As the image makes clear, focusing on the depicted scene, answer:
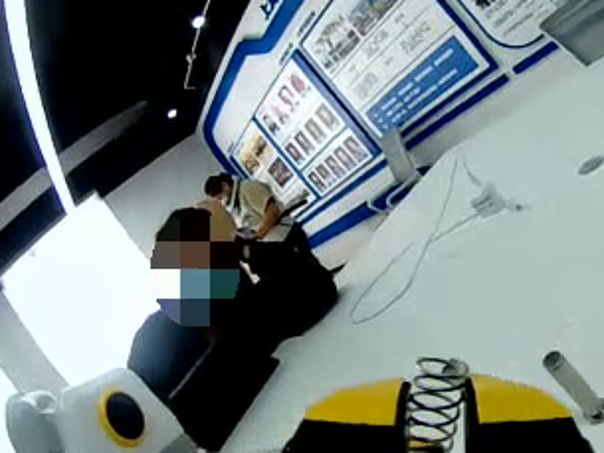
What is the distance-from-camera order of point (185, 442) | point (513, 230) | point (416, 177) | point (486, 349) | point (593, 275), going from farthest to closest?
point (416, 177), point (513, 230), point (486, 349), point (593, 275), point (185, 442)

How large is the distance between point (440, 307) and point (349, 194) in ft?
11.010

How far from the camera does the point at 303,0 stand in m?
2.728

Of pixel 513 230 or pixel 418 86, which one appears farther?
pixel 418 86

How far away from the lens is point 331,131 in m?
3.404

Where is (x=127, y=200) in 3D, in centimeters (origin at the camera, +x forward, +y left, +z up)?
(466.5, 210.7, 24.3)

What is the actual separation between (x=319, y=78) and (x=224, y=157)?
219.4 cm

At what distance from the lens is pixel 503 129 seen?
3.099 feet

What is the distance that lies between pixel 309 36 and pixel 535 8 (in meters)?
1.698

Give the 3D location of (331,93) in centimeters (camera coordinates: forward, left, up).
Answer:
(312.4, -20.2, 102.1)

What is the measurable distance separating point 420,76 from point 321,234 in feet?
7.889

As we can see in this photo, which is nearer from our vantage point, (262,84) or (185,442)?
(185,442)

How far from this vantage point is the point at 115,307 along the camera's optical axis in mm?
4260

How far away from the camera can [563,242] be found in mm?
348

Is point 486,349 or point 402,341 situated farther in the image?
point 402,341

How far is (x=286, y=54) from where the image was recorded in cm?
318.3

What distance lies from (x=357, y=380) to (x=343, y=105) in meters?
2.882

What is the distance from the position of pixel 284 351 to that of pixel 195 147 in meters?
4.648

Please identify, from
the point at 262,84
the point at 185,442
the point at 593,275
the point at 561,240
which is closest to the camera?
the point at 185,442

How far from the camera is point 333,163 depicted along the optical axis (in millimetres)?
3642

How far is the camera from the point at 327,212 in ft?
13.843

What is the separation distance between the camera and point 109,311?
4.222 meters

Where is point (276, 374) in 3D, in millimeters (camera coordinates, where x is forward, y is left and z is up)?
(735, 60, -269)
